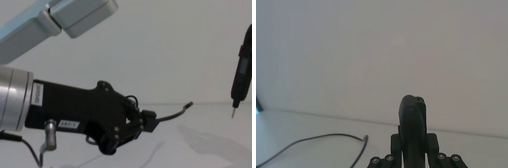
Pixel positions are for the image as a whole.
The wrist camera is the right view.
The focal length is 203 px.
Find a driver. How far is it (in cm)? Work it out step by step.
Location: (411, 124)
Edge pixels: (400, 139), (427, 138)
Apparent span = √((427 - 400)² + (139 - 138)²) = 27 px
Physical span ≈ 2.1 cm
Distance from the camera = focal length × physical span / apparent span = 203 × 2.1 / 27 = 15.8 cm
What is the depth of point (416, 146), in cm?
15.7
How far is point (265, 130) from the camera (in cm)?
68.4
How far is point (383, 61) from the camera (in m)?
0.526
